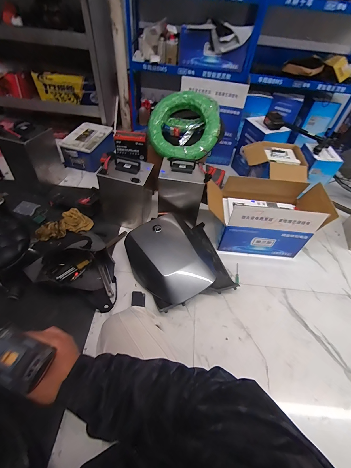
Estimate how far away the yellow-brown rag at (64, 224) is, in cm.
120.3
